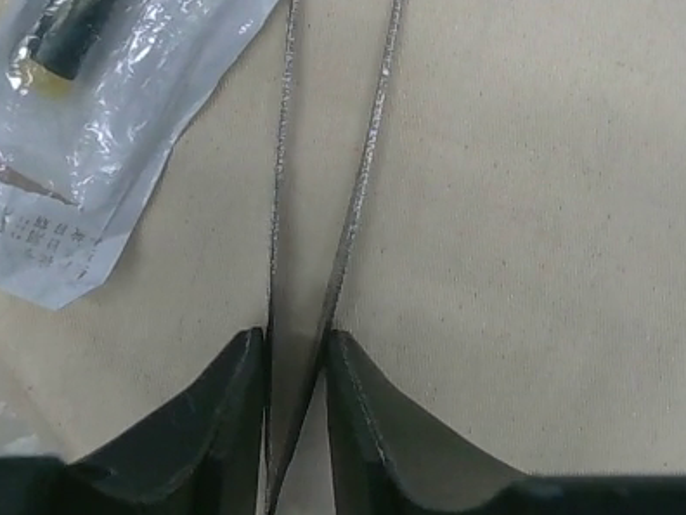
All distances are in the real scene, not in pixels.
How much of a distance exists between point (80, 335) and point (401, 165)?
7.8cm

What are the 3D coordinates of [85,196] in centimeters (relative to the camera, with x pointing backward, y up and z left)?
(-13.8, 1.3, 5.3)

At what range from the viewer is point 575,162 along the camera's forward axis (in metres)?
0.145

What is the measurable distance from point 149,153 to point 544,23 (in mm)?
84

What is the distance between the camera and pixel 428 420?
9.5 cm

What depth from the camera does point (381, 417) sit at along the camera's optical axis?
96 millimetres

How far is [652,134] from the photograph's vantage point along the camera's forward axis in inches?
5.68

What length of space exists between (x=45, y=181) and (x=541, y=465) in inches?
4.99

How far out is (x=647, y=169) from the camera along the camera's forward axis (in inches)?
5.74

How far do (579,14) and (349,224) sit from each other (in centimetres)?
6.2

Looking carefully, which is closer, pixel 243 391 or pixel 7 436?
pixel 243 391

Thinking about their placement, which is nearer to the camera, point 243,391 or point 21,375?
point 243,391

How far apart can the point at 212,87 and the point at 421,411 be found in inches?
3.06

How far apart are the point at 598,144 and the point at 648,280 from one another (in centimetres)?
3.2

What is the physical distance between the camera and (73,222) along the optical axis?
138 millimetres

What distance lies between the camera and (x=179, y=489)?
2.60 inches

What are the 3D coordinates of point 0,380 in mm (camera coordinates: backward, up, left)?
(-147, -28, 77)

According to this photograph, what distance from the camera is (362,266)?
0.147 m

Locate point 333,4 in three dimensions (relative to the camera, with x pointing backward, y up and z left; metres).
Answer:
(-0.135, 0.050, 0.002)

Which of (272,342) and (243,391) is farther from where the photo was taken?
(272,342)

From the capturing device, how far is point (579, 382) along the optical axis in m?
0.156
